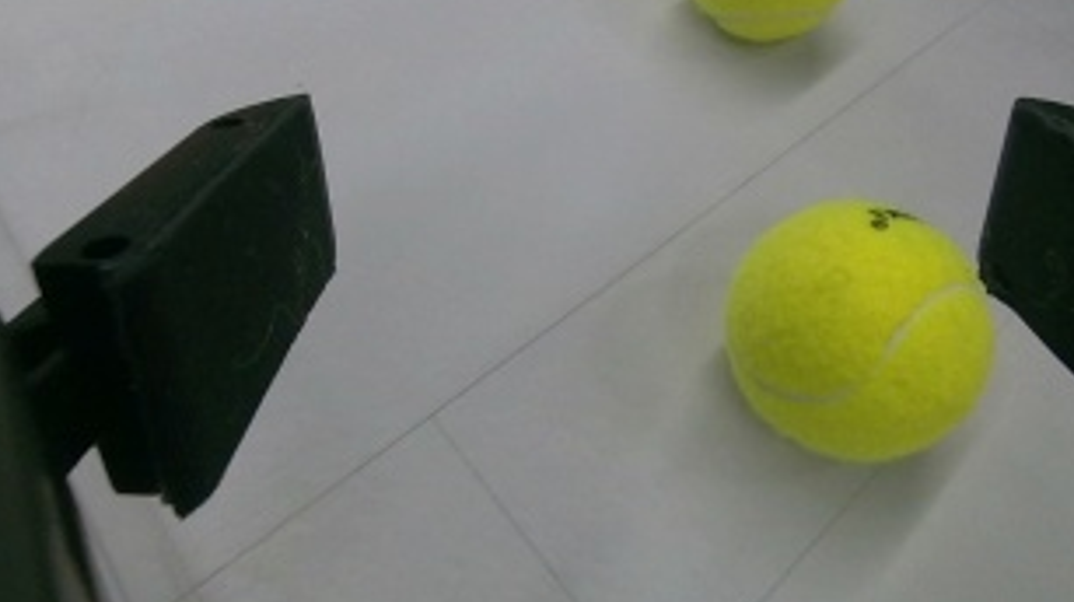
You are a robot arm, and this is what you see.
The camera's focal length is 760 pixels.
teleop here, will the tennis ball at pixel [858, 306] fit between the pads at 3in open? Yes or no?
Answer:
Yes
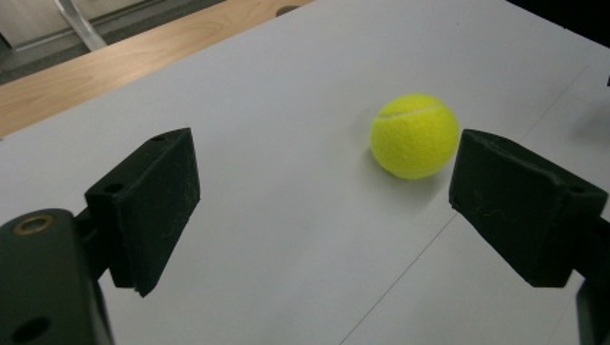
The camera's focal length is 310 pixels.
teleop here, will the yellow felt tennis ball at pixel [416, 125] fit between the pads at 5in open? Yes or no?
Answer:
Yes
